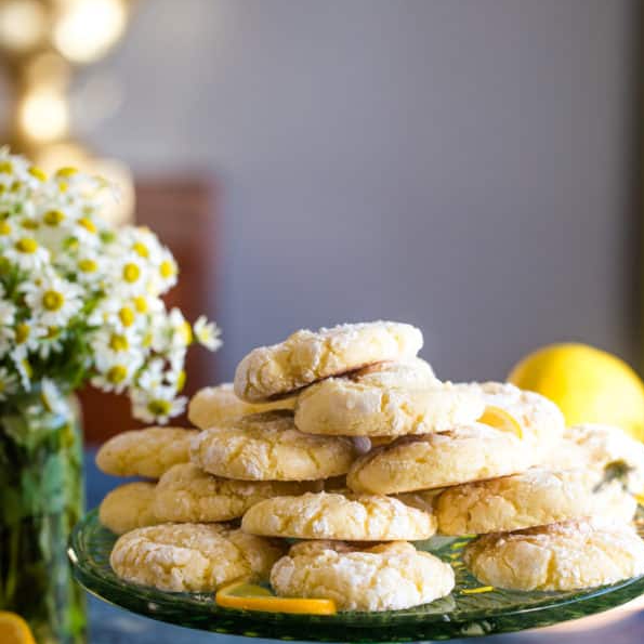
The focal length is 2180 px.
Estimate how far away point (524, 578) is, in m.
0.796
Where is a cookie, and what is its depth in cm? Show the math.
Location: (527, 502)
Opposite edges: (434, 509), (628, 494)
Apparent size = √((628 - 434)² + (509 - 494)²) = 195 px
Physical size ≈ 7.2 cm
Depth = focal length × physical size / apparent size = 2180 × 7.2 / 195 = 80.5 cm
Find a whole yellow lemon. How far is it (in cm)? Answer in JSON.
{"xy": [589, 386], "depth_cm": 105.7}
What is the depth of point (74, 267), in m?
0.939
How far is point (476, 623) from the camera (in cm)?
77.0
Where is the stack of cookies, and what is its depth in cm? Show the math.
Location: (368, 481)
Opposite edges: (102, 467), (643, 485)
Apparent size = √((643 - 102)² + (485 - 467)²) = 541 px
Physical size ≈ 20.2 cm
Depth = focal length × physical size / apparent size = 2180 × 20.2 / 541 = 81.4 cm
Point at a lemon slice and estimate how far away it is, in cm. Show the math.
Location: (272, 602)
Opposite edges: (217, 593), (334, 609)
Apparent size = √((334 - 217)² + (609 - 593)²) = 118 px
Physical size ≈ 4.3 cm
Depth = focal length × physical size / apparent size = 2180 × 4.3 / 118 = 79.4 cm
